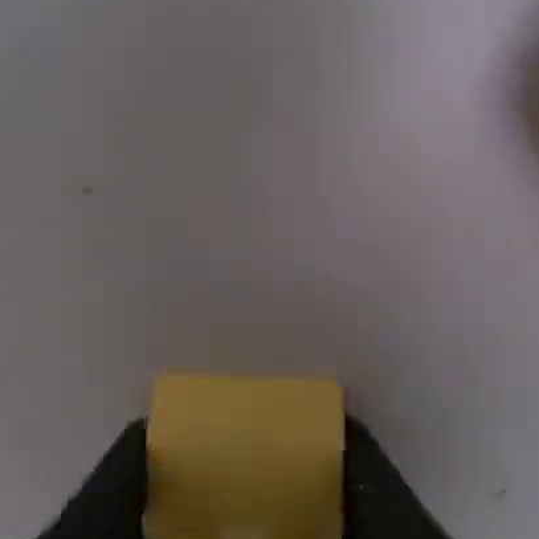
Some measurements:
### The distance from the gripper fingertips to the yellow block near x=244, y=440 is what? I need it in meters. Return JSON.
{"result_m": 0.019}

